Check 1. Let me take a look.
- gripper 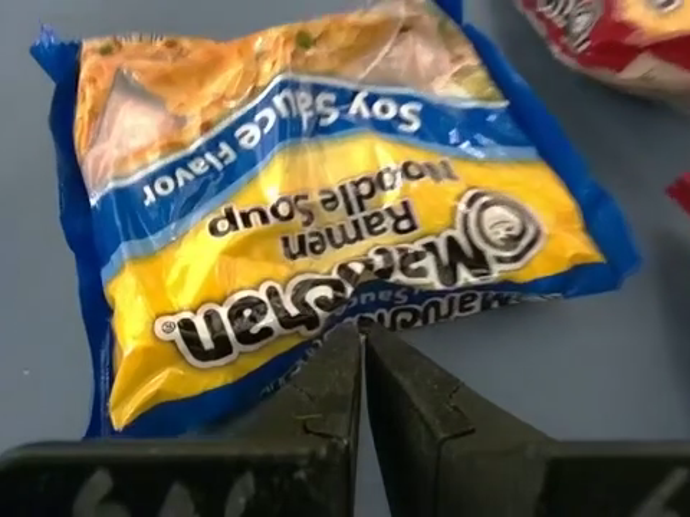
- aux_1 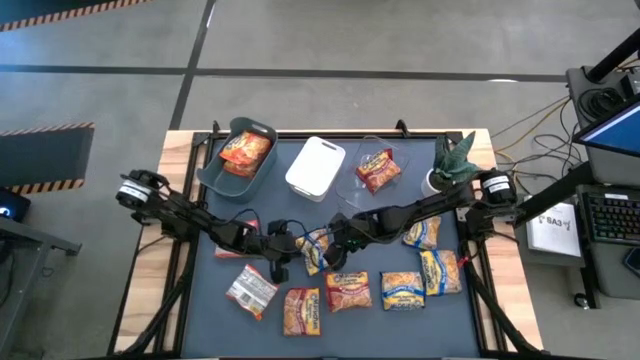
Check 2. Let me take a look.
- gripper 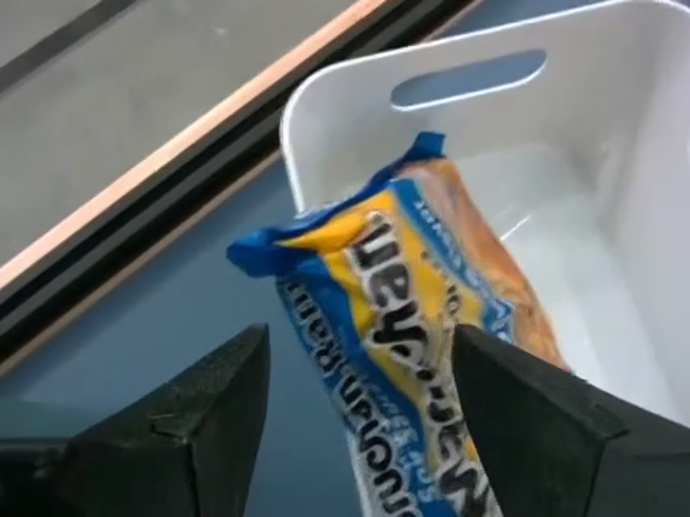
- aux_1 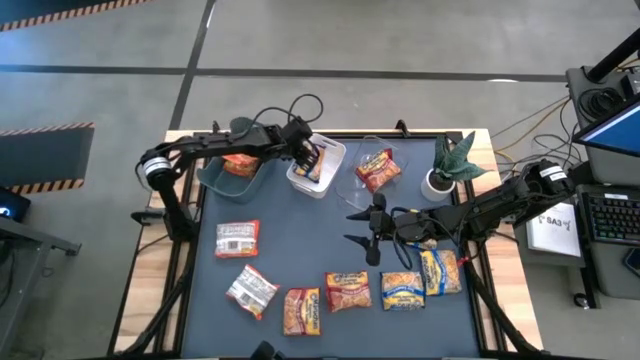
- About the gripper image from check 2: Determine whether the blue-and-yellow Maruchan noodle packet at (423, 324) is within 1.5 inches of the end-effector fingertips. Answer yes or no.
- Yes.
